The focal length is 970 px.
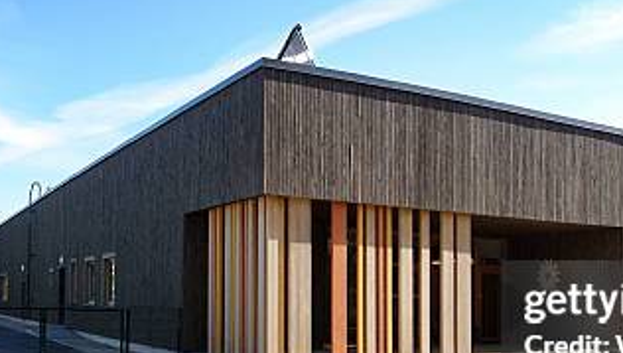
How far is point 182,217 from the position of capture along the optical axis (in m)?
20.9

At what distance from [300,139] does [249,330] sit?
3519mm

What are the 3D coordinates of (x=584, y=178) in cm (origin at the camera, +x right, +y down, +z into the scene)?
(612, 4, 2135)

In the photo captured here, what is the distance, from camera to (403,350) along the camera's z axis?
58.7 ft

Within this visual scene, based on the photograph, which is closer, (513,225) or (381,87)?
(381,87)

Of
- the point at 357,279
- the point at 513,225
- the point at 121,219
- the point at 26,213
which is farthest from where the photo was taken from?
the point at 26,213

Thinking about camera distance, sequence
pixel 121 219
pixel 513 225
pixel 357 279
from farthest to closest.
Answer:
pixel 121 219 > pixel 513 225 > pixel 357 279

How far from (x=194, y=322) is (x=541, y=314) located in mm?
9618

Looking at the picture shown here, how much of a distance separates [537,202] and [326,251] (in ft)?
15.3

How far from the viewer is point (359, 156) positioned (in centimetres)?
1751

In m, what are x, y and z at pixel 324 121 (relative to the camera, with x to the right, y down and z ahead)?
(0.23, -0.97, 17.16)

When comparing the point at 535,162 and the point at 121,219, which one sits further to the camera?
the point at 121,219

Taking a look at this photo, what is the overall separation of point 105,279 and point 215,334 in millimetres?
9703

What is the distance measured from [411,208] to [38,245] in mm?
25955

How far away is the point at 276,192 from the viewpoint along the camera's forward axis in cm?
1646

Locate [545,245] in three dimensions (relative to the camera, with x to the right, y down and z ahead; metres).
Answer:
(5.92, 1.75, 24.19)

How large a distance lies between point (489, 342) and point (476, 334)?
1.82 feet

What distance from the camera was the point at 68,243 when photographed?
33.8 m

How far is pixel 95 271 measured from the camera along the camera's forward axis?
29.3 metres

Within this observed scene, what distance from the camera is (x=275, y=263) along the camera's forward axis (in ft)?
54.4

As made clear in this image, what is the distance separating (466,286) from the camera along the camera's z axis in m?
19.0

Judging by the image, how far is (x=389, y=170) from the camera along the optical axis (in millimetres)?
17860

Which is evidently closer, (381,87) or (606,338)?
(381,87)
